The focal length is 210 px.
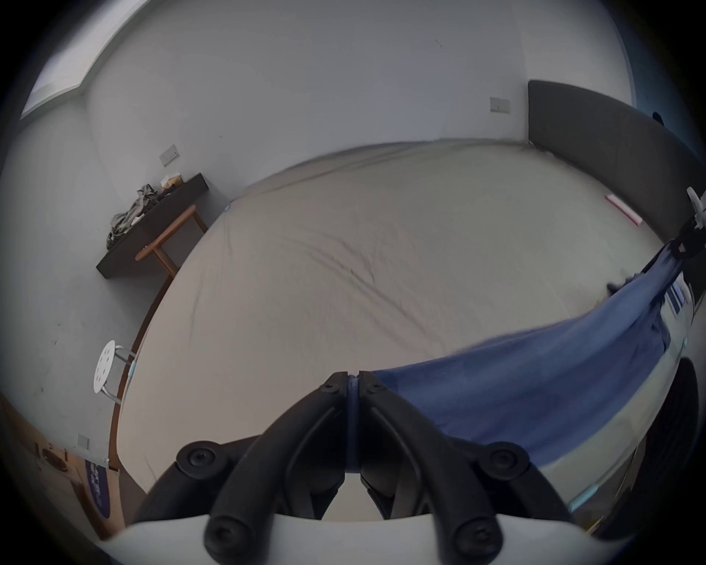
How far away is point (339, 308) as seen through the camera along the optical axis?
0.34 metres

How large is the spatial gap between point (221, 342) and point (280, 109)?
1.21 metres

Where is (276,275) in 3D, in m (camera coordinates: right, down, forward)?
(-0.168, -0.018, 0.436)

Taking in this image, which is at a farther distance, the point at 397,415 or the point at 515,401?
the point at 515,401

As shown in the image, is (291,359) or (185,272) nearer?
(291,359)

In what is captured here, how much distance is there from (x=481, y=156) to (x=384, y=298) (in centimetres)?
89.9

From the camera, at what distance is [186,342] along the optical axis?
36.1 cm

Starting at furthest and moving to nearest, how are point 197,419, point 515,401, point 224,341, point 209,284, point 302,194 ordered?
point 302,194
point 209,284
point 224,341
point 197,419
point 515,401

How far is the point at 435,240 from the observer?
1.310 ft

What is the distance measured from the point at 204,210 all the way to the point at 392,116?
1.42 metres

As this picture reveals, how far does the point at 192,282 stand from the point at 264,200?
1.595ft

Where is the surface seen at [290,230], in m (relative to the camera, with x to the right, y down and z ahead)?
(-0.176, -0.149, 0.558)

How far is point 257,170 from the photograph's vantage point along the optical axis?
1104 mm

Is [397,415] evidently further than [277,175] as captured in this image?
No

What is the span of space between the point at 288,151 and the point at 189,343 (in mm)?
1144

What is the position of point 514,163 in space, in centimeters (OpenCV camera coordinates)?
(71.0, -52.9, 64.0)

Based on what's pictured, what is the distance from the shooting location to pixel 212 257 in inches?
23.03

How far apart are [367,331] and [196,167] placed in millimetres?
1535

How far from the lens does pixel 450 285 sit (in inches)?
12.52

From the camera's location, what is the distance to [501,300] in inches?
10.79

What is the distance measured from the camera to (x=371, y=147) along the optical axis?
1013 millimetres

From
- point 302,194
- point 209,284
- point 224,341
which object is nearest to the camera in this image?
point 224,341

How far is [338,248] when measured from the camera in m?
0.45
